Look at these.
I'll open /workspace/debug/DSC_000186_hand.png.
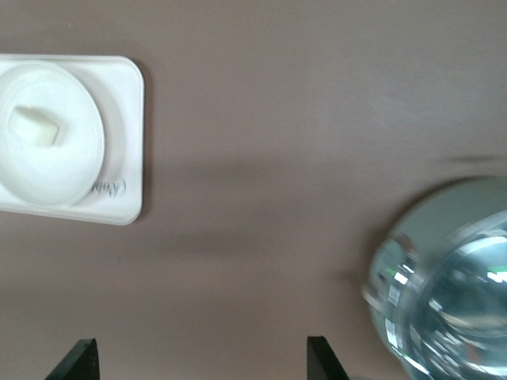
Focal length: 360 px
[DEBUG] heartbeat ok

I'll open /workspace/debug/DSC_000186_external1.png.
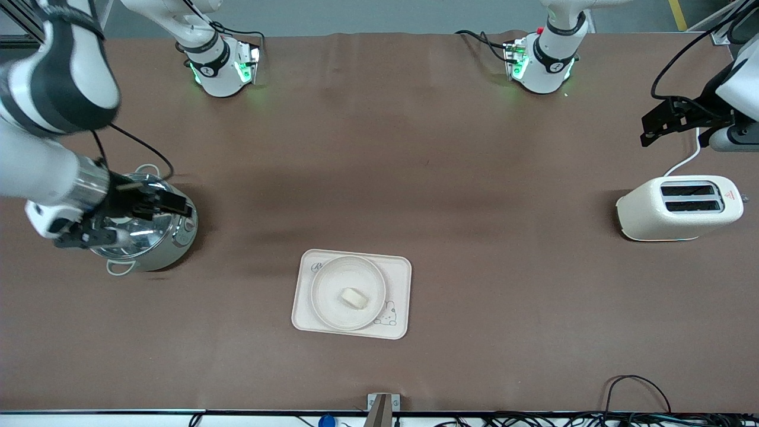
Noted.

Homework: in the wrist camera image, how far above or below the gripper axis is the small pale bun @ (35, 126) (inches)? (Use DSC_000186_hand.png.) Up by 5.5 inches
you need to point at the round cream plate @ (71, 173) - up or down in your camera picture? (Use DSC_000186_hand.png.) Up
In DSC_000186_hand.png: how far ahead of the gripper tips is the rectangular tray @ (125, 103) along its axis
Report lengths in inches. 12.8 inches
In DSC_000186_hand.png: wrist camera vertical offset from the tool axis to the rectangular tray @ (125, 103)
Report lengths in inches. Up by 6.7 inches
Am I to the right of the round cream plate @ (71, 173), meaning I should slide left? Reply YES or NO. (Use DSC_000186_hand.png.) YES
